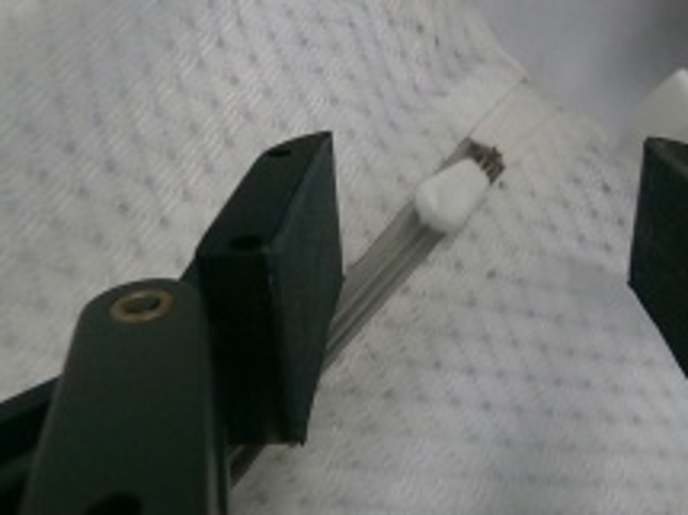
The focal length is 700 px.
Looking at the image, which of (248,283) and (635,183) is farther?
(635,183)

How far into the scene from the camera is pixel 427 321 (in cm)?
12.9

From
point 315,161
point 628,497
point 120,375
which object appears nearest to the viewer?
point 120,375

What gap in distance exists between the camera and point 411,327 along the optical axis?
12.8 centimetres

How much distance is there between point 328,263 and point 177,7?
2.59 inches

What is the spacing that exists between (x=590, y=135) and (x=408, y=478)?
0.277ft

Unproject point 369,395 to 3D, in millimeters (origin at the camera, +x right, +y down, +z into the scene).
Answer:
(5, 24, 124)

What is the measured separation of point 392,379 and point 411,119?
0.175 feet

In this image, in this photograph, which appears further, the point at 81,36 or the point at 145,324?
the point at 81,36

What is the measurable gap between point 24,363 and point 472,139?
90 millimetres

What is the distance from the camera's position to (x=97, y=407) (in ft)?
0.208

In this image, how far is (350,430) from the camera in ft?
0.400

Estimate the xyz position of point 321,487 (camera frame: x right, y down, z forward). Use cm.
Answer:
(-0.3, 3.8, 11.9)

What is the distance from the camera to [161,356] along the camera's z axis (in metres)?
0.069

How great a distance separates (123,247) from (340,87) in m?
0.052

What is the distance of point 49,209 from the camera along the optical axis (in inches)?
4.79

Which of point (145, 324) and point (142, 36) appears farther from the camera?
point (142, 36)

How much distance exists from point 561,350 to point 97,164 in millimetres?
93

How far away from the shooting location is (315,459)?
119 mm

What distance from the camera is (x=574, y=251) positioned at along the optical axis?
140 mm

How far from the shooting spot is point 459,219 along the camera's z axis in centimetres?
12.5

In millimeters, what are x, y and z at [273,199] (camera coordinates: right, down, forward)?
(-8, -7, 85)

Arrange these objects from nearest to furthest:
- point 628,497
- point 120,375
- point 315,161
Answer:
1. point 120,375
2. point 315,161
3. point 628,497
